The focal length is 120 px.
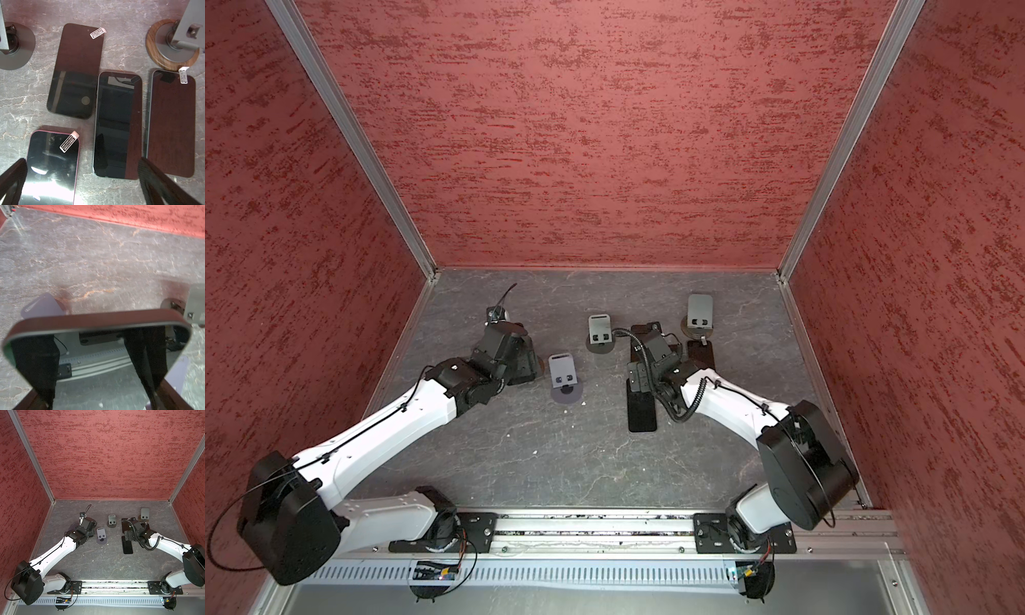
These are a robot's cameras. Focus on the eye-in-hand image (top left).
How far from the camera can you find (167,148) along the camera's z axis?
0.635 feet

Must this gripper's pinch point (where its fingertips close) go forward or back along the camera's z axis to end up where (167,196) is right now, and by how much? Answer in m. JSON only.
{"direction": "back", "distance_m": 0.020}

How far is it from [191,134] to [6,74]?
0.301 meters

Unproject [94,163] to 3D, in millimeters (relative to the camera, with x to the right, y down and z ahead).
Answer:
(-12, 80, 165)

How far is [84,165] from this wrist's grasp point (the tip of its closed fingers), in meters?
0.084

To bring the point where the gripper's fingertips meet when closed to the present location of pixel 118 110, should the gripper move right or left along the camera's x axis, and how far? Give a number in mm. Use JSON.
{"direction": "right", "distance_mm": 42}

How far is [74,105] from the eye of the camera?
171mm

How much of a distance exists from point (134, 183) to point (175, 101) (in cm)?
13.3

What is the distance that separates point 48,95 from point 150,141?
0.166 m

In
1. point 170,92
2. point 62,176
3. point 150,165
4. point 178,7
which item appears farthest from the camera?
point 178,7

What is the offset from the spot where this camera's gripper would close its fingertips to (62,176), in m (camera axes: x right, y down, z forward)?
(-0.035, 0.046, 0.057)

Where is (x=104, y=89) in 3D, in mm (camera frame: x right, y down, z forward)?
(2, -19, 184)

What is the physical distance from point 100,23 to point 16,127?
22.1 cm

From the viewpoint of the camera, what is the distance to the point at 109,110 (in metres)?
0.181

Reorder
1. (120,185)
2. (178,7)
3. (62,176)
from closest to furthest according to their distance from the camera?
1. (62,176)
2. (120,185)
3. (178,7)

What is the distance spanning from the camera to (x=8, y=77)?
0.160 m

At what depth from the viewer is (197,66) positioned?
0.239 meters

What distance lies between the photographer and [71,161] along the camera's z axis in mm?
155

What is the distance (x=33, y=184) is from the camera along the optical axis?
5.55 inches

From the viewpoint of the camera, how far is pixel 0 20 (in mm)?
111

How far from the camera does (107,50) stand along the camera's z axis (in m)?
0.206

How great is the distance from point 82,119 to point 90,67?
0.078 meters

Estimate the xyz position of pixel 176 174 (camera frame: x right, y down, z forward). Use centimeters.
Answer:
(10.3, 9.6, 19.2)

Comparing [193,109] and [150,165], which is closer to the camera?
[150,165]

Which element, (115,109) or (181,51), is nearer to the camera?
(115,109)

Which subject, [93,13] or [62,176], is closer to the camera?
[62,176]

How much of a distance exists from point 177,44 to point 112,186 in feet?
0.660
